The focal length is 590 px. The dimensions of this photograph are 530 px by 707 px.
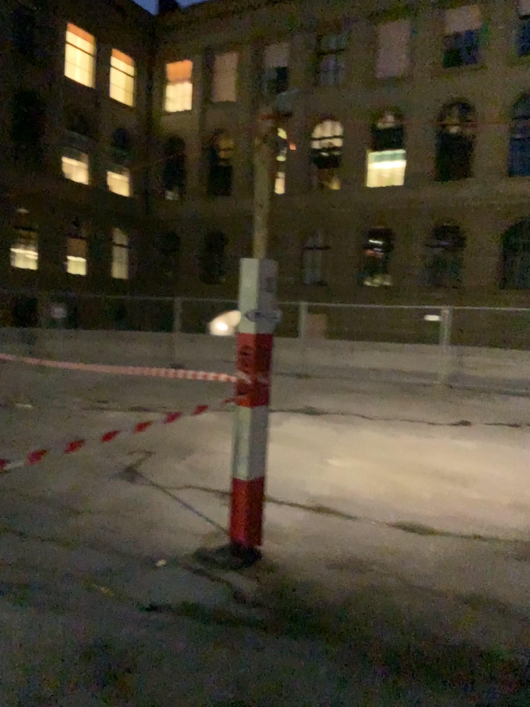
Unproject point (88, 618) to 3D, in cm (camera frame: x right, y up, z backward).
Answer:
(-92, -142, -309)

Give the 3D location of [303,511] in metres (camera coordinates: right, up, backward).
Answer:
(0.32, -1.34, -4.81)

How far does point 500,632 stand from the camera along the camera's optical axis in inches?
124

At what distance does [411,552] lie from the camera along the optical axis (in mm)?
4172

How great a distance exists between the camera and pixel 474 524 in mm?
4582

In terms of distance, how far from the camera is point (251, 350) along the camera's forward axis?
4004 mm

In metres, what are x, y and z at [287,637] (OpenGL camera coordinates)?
(0.12, -1.48, -2.99)

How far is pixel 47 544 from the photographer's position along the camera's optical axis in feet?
13.4

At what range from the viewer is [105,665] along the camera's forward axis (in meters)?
2.69

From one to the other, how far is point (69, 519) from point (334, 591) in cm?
216

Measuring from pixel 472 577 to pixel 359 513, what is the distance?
3.75 ft

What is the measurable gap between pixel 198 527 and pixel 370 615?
167 cm

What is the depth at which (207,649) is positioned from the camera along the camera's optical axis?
2.86m

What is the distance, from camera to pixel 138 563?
377cm

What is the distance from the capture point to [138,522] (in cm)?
454
